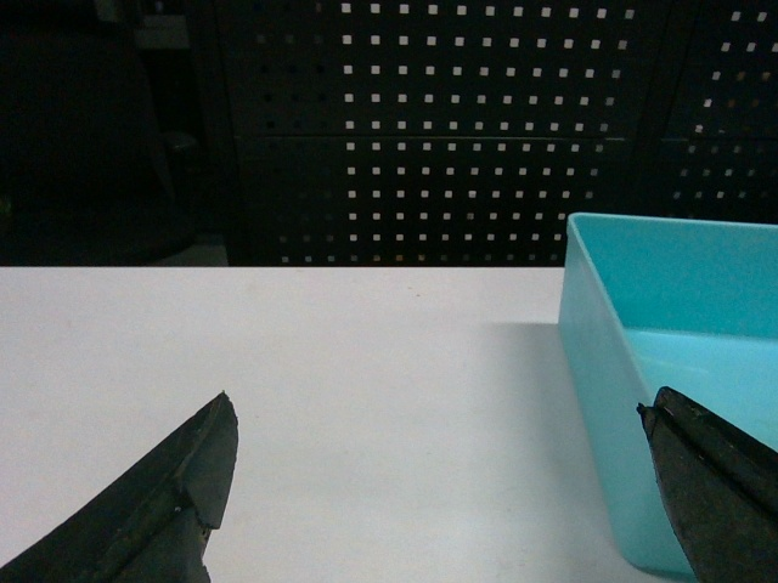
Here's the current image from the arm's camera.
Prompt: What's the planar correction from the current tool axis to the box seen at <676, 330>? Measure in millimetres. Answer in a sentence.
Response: To line the gripper up with the box seen at <676, 330> in its own frame, it should move 239 millimetres to the right and 173 millimetres down.

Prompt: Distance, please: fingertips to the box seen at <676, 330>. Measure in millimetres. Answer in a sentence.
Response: From the end effector fingertips to the box seen at <676, 330> it is 412 millimetres.

